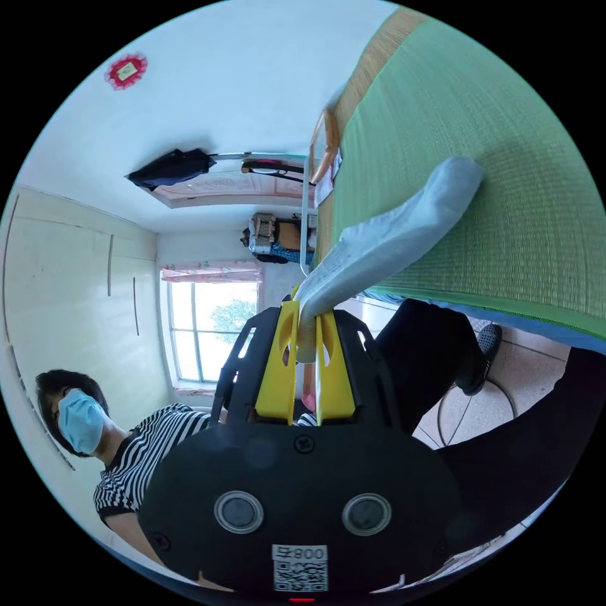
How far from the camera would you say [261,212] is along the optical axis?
2751 millimetres

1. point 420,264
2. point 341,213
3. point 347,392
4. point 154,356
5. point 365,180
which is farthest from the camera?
point 154,356

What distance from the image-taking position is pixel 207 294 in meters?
3.870

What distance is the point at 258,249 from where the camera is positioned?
2.952 metres

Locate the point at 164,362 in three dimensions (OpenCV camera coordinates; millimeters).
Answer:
(-3852, 1440, 3761)

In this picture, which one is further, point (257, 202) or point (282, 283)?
point (282, 283)

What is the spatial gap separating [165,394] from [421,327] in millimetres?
5632

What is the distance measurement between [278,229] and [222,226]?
130.4cm

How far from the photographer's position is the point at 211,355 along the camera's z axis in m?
4.243

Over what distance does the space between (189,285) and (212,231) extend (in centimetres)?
143.4

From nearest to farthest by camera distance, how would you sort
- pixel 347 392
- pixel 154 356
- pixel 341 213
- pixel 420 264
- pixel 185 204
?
pixel 347 392 → pixel 420 264 → pixel 341 213 → pixel 185 204 → pixel 154 356

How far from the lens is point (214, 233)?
3.410 meters

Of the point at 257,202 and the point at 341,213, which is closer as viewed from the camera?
the point at 341,213

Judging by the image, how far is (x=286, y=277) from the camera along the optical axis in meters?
3.960

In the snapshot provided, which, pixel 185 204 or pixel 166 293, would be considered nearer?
pixel 185 204

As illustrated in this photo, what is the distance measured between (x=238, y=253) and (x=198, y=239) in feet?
3.376

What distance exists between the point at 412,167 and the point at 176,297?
5021mm

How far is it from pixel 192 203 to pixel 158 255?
2.129 meters

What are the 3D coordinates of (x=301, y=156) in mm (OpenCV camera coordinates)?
(-57, -1399, 1298)

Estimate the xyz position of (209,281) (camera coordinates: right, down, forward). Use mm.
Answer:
(-2179, -586, 3584)

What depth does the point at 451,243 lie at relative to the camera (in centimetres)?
24.4

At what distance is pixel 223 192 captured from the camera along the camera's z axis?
2.114 meters

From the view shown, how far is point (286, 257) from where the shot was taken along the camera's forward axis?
3323 millimetres
